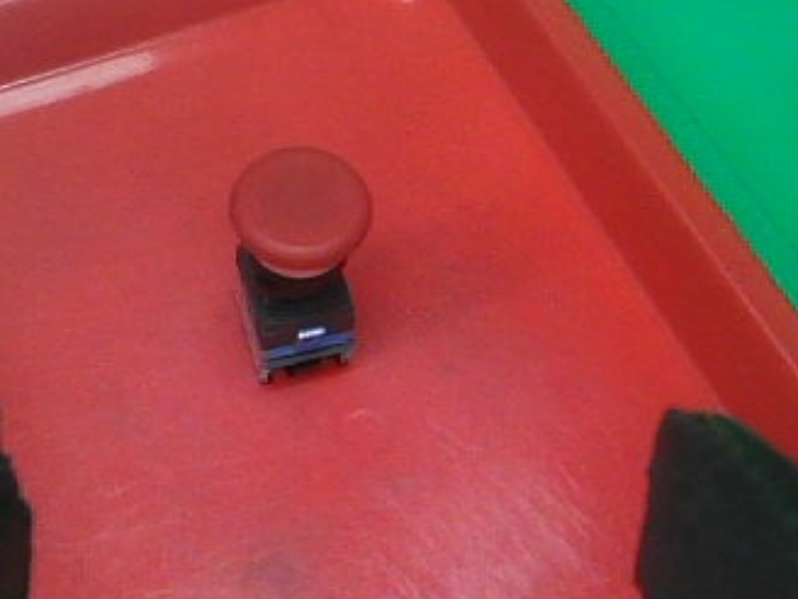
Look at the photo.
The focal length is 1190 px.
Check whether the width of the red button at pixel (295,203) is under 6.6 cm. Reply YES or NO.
YES

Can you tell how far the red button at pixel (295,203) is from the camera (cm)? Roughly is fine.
Approx. 32 cm

